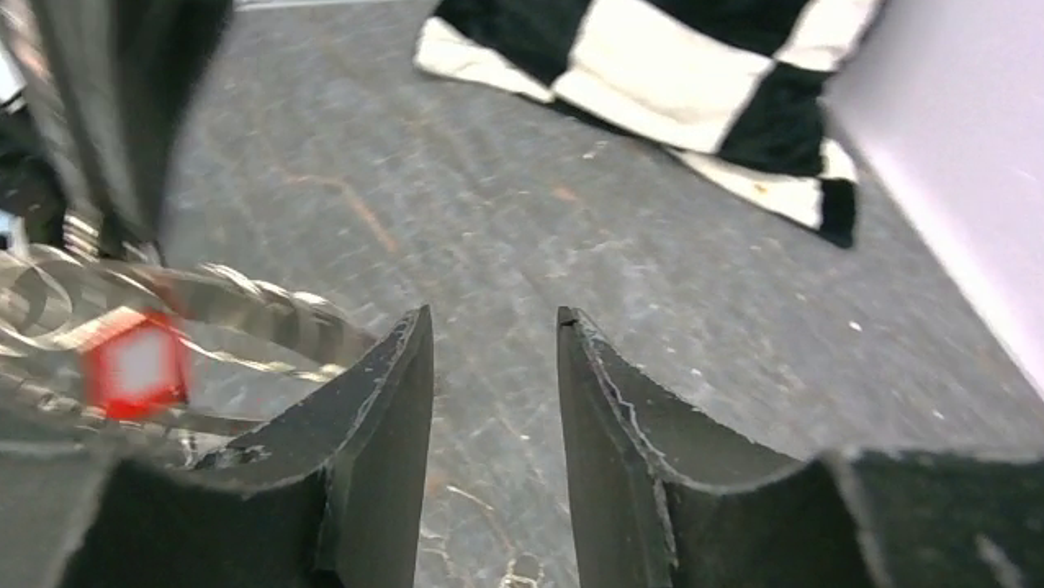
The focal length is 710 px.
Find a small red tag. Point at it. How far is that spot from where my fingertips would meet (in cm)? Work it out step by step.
Where the fingertips would meet: pixel (494, 323), depth ≈ 15.0 cm
Small red tag: pixel (136, 359), depth ≈ 17.6 cm
Forward = object depth − fingertip depth = 17.6 − 15.0 = 2.6 cm
Right of the fingertips ≈ -9.0 cm
Down from the fingertips ≈ 1.2 cm
Distance = √(forward² + right² + down²) = √(2.6² + (-9.0)² + 1.2²) = 9.4 cm
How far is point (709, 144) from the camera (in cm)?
66.5
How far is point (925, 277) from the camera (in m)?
0.695
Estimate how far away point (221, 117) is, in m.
0.593
